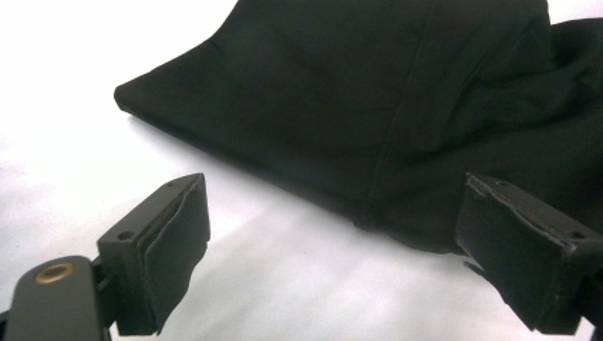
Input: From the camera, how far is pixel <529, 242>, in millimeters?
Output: 66
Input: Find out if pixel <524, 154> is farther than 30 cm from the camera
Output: no
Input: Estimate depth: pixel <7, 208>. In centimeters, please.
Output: 12.3
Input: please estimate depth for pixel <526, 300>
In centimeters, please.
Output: 6.7
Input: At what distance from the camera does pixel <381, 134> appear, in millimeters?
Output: 151
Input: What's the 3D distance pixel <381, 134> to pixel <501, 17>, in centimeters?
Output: 14.0
